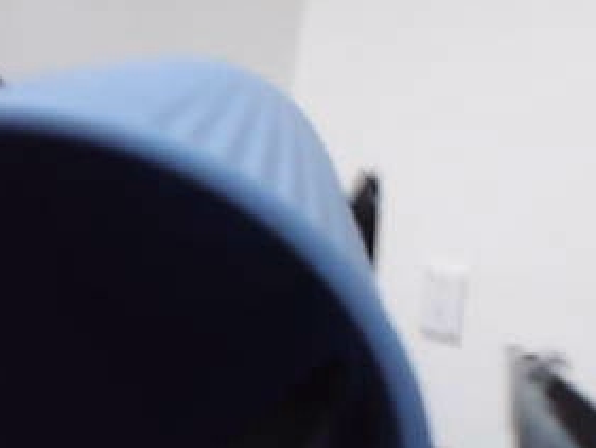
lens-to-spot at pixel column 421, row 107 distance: 122.8 centimetres
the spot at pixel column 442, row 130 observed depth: 119.7 centimetres
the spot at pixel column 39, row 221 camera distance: 16.1 centimetres
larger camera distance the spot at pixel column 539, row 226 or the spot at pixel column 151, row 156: the spot at pixel column 539, row 226
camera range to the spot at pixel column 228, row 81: 14.6 centimetres
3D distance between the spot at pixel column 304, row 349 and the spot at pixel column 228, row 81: 4.2 centimetres
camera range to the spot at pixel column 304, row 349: 14.7 centimetres
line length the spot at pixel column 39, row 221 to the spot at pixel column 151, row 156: 8.5 centimetres
